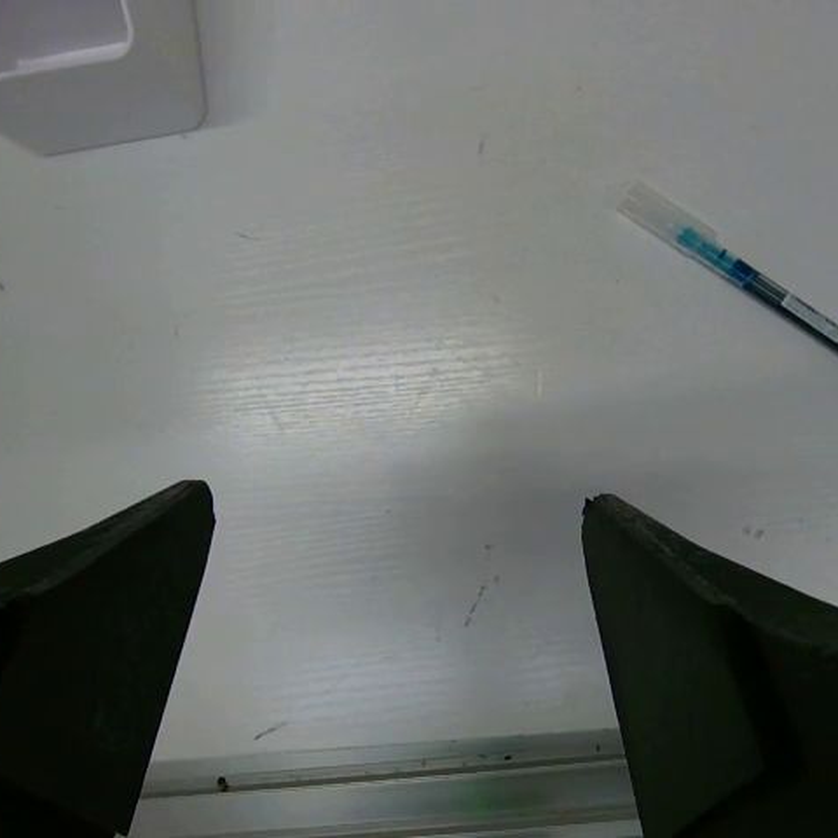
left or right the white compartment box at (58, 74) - Left.
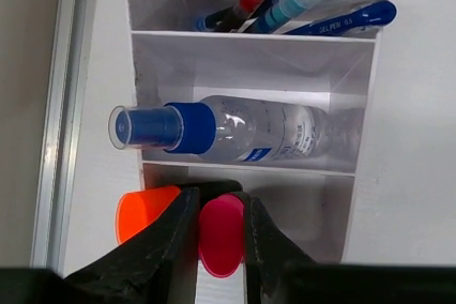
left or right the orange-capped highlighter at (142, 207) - Left.
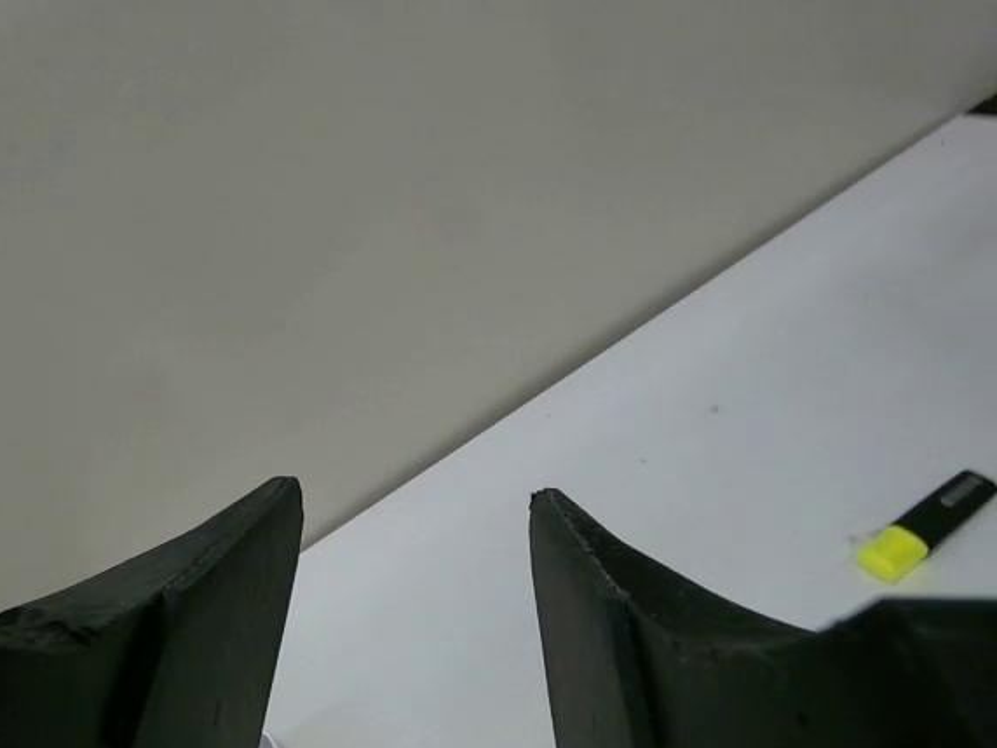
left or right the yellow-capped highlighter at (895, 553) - Right.
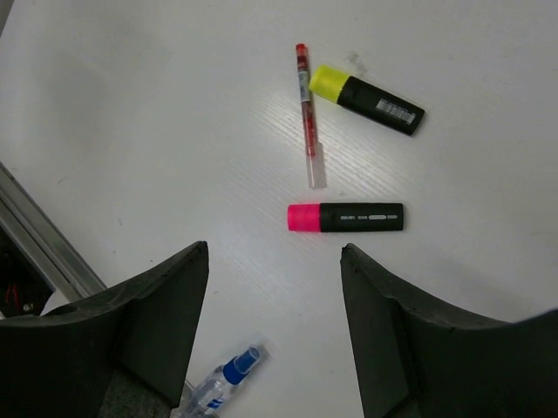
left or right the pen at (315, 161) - Right.
